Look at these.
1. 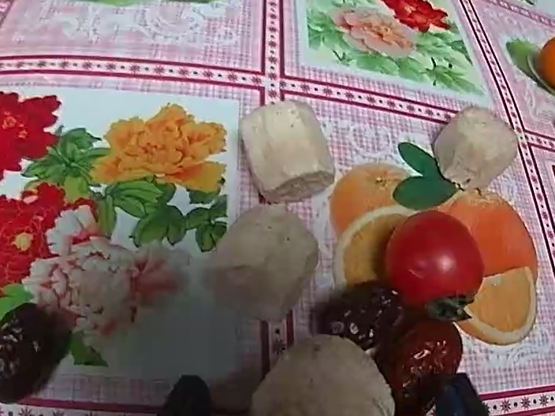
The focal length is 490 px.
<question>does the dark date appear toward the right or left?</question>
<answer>left</answer>
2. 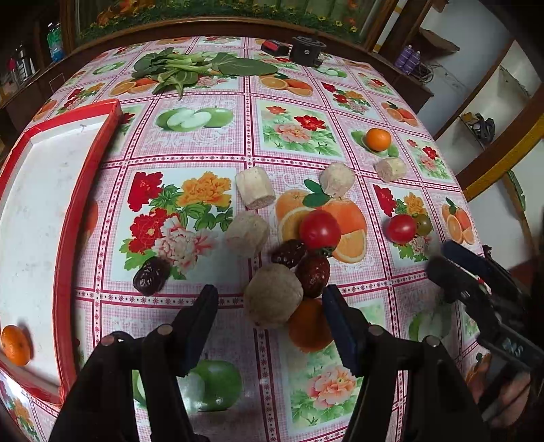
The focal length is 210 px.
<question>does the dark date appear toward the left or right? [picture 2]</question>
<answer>left</answer>
